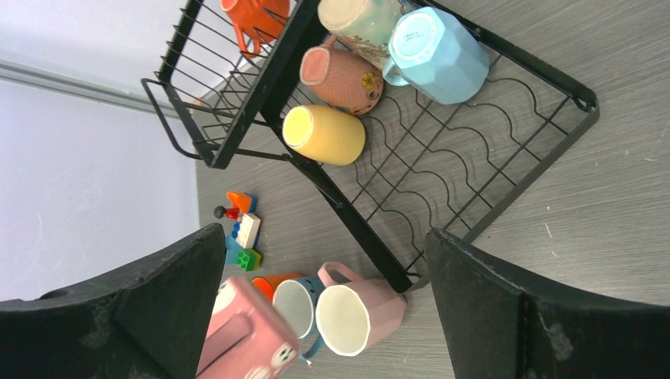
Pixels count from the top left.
Q: is the yellow cup near <324, 132> left or right of the dish rack near <452, 159> in this picture?
A: left
Q: Along the image's horizontal axis, which side of the light blue cup near <438, 62> do the jaws fall on?
A: left
Q: Measured from the yellow cup near <324, 132>, is the light blue cup near <438, 62> up or down in the camera frame?
A: up
Q: Is 400 millimetres of forward travel enough to carry the fingertips beyond the point where they line up with the light blue cup near <438, 62>?
A: yes
